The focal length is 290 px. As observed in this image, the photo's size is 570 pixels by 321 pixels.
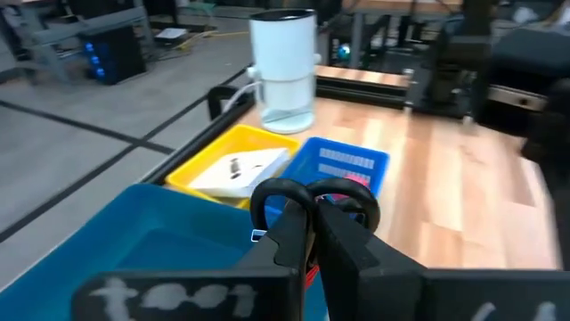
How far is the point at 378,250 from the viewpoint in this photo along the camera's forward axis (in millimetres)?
68

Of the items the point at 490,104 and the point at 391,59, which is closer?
the point at 490,104

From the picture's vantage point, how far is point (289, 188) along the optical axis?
98mm

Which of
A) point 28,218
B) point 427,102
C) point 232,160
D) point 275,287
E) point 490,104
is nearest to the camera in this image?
point 275,287

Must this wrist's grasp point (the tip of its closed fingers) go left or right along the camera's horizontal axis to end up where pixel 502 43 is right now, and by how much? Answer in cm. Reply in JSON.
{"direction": "right", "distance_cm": 9.5}

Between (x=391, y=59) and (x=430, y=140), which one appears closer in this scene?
(x=430, y=140)

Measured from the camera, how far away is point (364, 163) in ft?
1.280

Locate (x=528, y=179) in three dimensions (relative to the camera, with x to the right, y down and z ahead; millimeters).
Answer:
(350, 23, 413)

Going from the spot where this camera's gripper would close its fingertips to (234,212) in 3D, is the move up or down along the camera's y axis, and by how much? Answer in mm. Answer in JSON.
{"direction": "down", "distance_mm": 32}

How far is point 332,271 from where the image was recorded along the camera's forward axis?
0.078m

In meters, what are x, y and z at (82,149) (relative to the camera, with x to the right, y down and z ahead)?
(-1.446, -0.099, 2.022)

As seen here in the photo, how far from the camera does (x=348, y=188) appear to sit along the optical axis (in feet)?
0.344

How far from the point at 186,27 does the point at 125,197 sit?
5006mm

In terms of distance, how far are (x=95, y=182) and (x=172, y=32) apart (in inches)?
119.18

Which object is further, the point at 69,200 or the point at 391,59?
the point at 391,59

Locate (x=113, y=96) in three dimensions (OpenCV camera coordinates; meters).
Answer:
(-1.647, -0.633, 2.722)

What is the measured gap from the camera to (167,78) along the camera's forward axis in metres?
3.046

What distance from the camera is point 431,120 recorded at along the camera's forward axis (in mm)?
553

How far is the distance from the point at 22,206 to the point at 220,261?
1889 millimetres

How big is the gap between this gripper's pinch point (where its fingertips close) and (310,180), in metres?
0.311

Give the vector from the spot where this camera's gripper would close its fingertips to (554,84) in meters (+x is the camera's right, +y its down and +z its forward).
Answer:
(0.112, -0.055, 0.021)

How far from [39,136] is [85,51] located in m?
1.084

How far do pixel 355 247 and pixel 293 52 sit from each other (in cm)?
42.3

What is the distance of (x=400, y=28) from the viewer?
2737 mm

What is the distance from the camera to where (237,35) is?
14.262 feet

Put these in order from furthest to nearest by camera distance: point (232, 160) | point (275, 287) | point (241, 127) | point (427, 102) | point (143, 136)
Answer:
point (143, 136)
point (427, 102)
point (241, 127)
point (232, 160)
point (275, 287)

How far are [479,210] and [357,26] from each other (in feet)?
5.549
